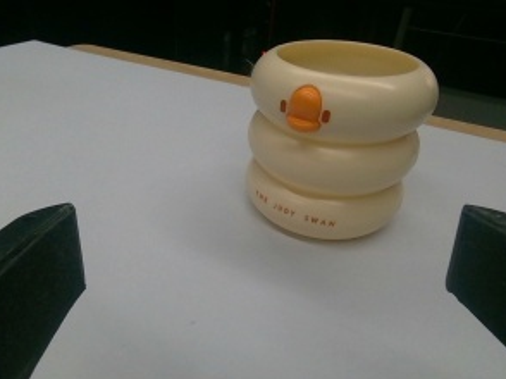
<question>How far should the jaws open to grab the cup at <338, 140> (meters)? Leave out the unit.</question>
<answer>0.096</answer>
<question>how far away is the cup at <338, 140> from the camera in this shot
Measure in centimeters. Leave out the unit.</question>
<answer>18.7</answer>
